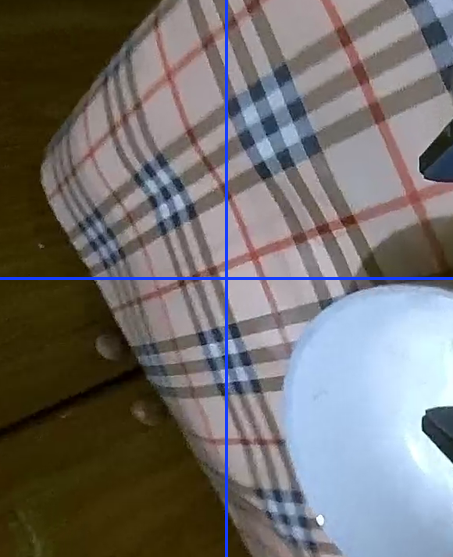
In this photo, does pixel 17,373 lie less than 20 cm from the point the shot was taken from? no
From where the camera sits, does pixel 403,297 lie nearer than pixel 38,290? yes
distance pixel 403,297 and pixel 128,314 about 30.2 cm
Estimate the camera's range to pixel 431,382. about 18.2 cm
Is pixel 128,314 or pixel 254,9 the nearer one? pixel 254,9
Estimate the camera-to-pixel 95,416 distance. about 46.2 cm
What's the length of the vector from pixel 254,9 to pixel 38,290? about 30.1 cm
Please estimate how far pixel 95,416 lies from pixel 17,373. about 7.4 cm
